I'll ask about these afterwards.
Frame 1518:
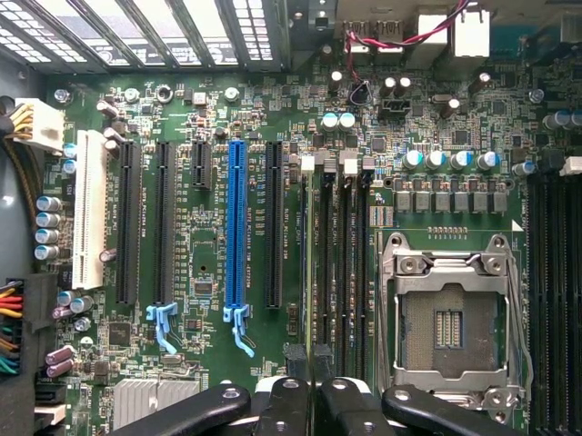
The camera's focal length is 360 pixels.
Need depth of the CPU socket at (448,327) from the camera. 20 centimetres.
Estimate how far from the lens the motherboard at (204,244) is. 21 centimetres.
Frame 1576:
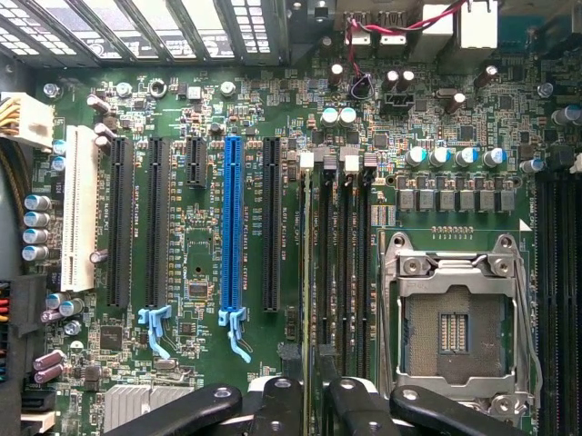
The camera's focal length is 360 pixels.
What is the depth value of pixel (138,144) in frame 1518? 20 centimetres.
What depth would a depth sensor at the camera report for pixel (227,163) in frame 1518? 21 centimetres.
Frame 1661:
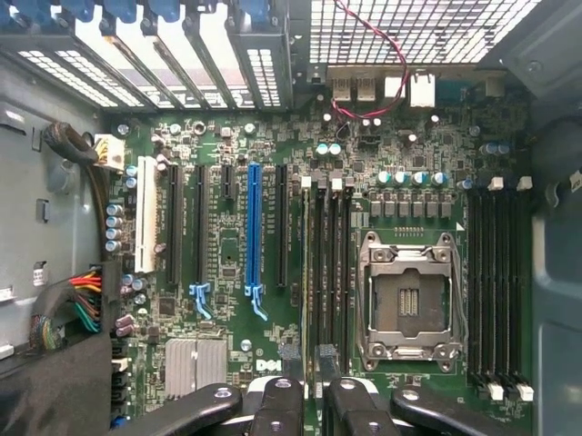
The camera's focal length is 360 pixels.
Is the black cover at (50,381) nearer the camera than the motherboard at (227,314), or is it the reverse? The black cover.
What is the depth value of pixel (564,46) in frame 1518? 18 centimetres.
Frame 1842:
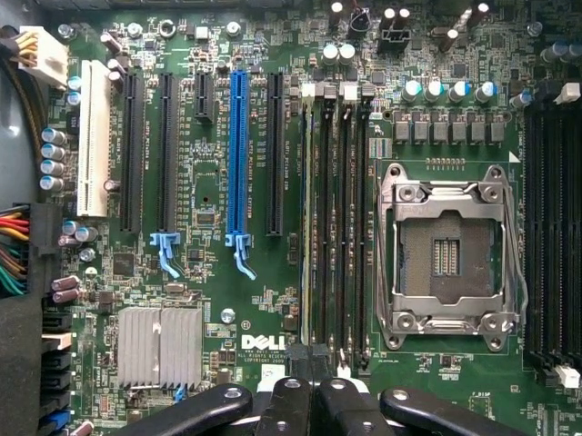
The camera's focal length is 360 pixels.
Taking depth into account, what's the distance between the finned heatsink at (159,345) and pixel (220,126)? 13 centimetres.
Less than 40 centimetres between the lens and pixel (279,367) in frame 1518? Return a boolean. True
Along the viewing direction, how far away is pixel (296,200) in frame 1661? 28 centimetres.
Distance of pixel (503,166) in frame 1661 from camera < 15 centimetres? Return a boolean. False
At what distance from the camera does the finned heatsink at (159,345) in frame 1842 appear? 20 centimetres.
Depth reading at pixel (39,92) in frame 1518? 21 centimetres.
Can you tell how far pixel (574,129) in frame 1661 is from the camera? 23 centimetres.
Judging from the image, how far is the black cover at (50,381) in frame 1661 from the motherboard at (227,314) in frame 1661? 12 centimetres.
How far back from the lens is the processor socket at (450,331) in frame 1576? 19 centimetres.
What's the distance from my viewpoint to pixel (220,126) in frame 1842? 21 centimetres.
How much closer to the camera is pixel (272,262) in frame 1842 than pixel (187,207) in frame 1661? 8 centimetres.
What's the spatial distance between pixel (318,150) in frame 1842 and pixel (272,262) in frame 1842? 7 centimetres.
